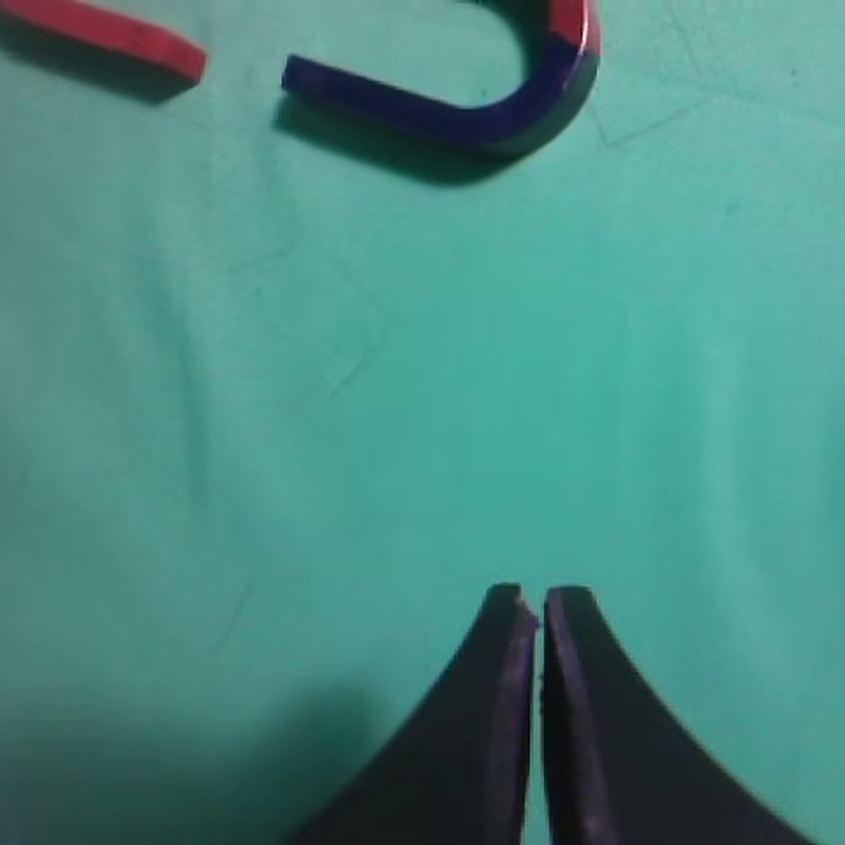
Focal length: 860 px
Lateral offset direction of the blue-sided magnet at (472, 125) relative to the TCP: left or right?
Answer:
left
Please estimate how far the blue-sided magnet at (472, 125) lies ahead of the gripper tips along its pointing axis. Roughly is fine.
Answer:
approx. 16cm
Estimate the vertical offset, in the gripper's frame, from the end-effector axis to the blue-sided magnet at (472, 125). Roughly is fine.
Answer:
up: 4cm
